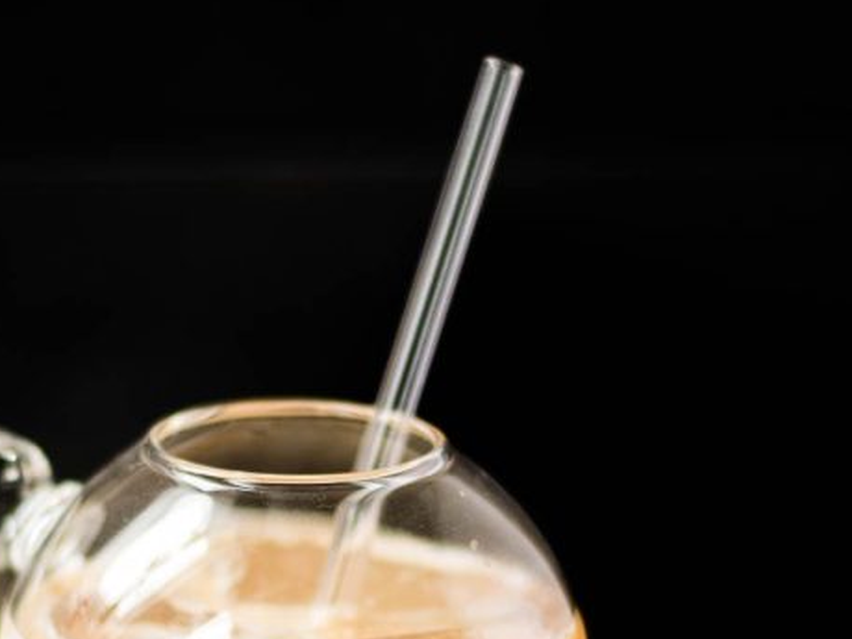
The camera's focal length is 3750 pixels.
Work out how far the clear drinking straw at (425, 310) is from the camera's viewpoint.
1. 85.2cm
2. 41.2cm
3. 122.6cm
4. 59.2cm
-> 4
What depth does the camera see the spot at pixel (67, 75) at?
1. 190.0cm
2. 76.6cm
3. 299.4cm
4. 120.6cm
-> 2
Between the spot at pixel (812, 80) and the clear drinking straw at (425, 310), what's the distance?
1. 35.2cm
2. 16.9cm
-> 2
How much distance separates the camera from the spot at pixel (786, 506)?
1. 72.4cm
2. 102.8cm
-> 1
